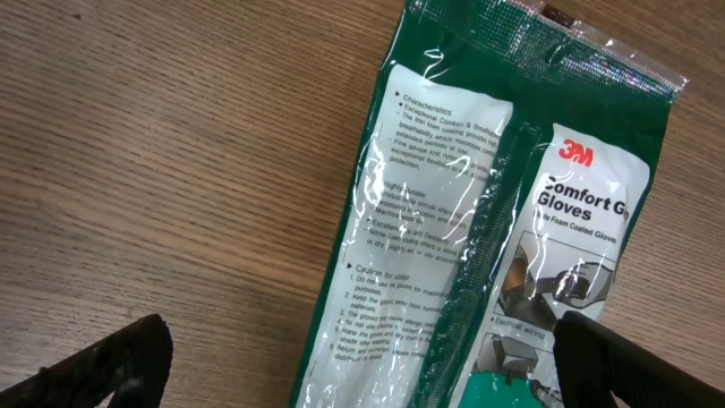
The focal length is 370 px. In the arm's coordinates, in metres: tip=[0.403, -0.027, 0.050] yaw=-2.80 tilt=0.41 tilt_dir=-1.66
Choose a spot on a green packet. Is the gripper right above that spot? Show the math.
Green packet: pixel (517, 124)
Spot straight below the gripper: (339, 281)
Gap right in the image ≈ 0.073 m
Gap up in the image ≈ 0.062 m
Image right, in the arm's axes = (cos(yaw), sin(yaw)) = (cos(-2.80), sin(-2.80)) = (-0.942, -0.335)
Image up, in the arm's axes = (-sin(yaw), cos(yaw)) = (0.335, -0.942)
Move = gap right × image right + gap up × image up = 0.073 × (-0.942, -0.335) + 0.062 × (0.335, -0.942) = (-0.048, -0.083) m
Target = tip + move = (0.403, -0.027) + (-0.048, -0.083) = (0.355, -0.110) m
Distance to move = √((-0.048)² + (-0.083)²) = 0.096 m
Lined up (within 0.02 m)? 0.096 ≥ 0.02, so no
